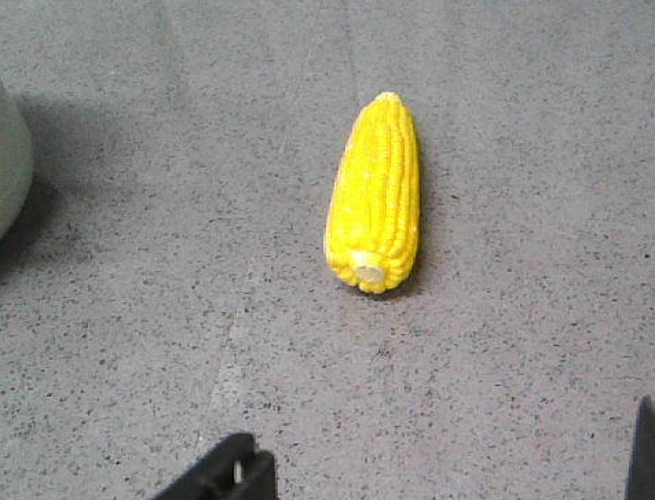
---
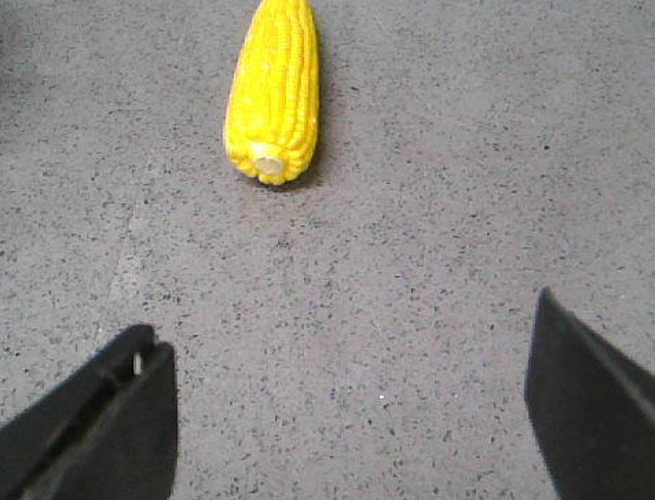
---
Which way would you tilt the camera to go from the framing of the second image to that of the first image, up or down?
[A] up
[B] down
A
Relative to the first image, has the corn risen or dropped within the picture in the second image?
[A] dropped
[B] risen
B
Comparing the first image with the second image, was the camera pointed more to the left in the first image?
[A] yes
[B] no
A
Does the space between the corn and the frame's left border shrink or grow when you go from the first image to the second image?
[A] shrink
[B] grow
A
